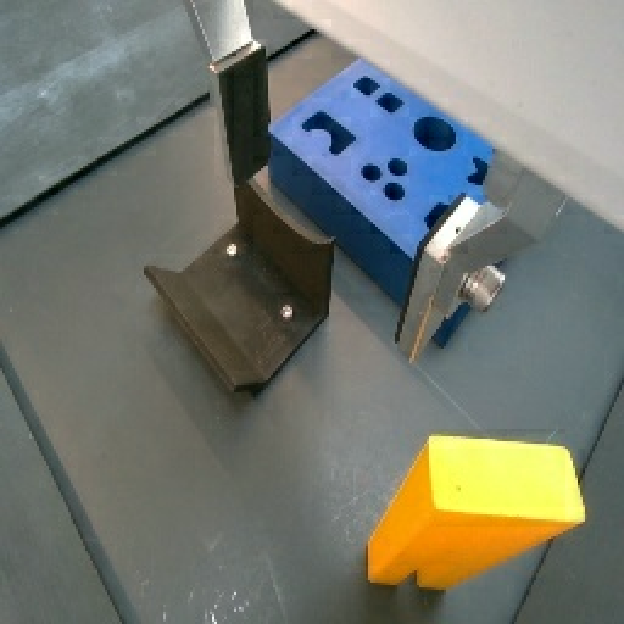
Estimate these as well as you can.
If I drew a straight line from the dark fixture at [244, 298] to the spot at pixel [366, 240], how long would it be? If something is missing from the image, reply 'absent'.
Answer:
11.7 cm.
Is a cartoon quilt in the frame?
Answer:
No.
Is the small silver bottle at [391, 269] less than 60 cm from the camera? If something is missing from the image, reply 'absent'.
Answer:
absent
